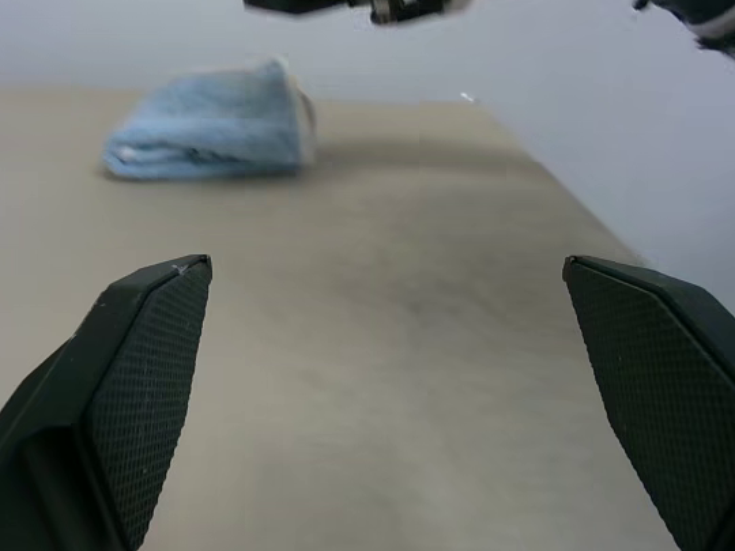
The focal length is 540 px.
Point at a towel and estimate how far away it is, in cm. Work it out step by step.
Pixel: (213, 121)
Endpoints: (118, 128), (313, 114)
Size in the image = √((313 − 118)² + (128 − 114)²) = 196 px
Real size ≈ 13.9 cm
Distance from the camera = focal length × real size ÷ size in the image = 540 × 13.9 ÷ 196 = 38.3 cm
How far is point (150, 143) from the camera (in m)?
0.374
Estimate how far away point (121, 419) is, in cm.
6.6
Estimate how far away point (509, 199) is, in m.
0.377
